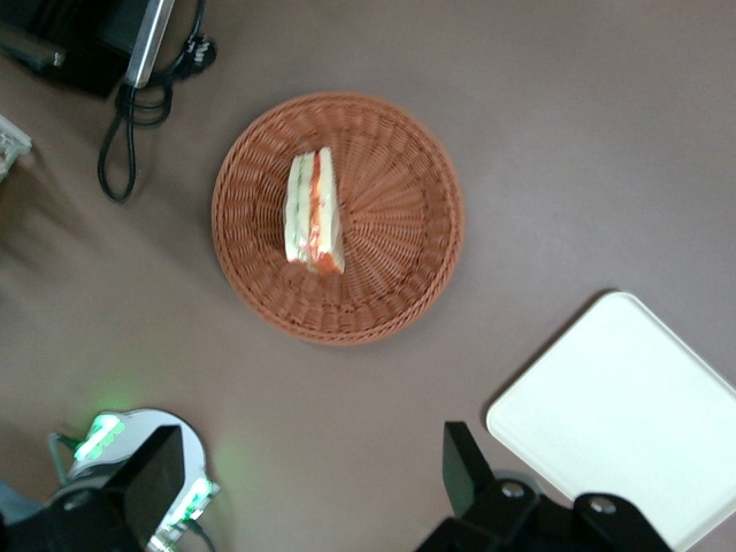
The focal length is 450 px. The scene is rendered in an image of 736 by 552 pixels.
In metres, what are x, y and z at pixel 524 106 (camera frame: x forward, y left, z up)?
(0.538, -0.186, 0.213)

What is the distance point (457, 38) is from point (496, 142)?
0.423ft

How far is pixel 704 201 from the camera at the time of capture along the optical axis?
0.556 m

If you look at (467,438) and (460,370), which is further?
(460,370)

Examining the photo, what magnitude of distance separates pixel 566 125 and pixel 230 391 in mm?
563

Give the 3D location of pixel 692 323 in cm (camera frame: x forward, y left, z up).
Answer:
(58.9, -42.8, -5.6)

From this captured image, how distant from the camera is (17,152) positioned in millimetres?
556

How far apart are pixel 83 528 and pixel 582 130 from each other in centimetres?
60.0

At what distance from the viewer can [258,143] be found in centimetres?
51.2

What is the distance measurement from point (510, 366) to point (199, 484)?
47.5cm

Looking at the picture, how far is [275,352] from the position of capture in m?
0.614

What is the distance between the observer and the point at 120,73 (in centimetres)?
52.2

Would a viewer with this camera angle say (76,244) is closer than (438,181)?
No

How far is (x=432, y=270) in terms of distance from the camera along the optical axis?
0.541 metres

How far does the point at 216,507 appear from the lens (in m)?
0.667

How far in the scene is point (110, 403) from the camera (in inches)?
25.02

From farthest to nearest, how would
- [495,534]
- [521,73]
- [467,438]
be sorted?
[521,73] → [467,438] → [495,534]
